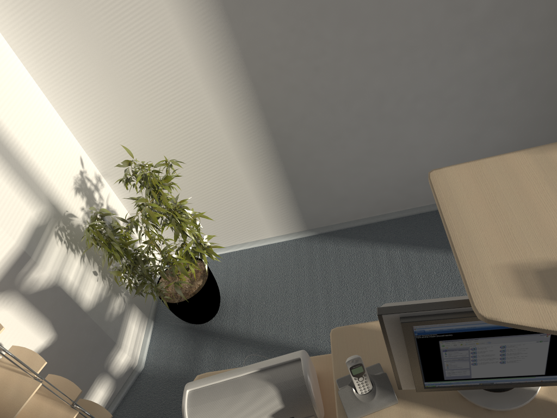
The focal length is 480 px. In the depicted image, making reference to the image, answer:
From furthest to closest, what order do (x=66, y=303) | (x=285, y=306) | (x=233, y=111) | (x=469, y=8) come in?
1. (x=285, y=306)
2. (x=233, y=111)
3. (x=66, y=303)
4. (x=469, y=8)

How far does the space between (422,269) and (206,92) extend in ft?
5.02

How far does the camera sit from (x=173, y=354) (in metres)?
2.82

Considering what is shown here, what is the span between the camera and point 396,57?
2.35 meters

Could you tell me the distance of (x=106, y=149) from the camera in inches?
108

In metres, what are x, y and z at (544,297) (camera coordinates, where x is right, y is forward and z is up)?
(0.46, 0.83, -0.15)

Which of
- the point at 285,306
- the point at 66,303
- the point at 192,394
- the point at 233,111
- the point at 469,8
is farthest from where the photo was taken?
the point at 285,306

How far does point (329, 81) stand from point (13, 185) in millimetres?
1566

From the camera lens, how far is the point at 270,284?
9.76ft

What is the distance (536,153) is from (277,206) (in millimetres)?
2046

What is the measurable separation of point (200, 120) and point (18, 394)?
59.8 inches

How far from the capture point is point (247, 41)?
2.30 meters

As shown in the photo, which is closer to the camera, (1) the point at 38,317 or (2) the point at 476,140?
(1) the point at 38,317

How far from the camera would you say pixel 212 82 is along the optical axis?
2.45m

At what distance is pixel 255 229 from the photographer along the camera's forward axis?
318 cm

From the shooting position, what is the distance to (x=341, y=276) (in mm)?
2860

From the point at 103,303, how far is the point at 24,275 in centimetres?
55

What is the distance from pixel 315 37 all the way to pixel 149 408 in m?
2.11

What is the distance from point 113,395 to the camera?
2681mm

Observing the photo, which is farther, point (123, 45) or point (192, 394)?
point (123, 45)

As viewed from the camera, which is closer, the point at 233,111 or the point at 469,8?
the point at 469,8

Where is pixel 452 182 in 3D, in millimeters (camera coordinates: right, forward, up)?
(393, 1087, 59)

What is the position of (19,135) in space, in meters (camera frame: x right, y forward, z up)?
(-1.21, 2.26, 0.35)
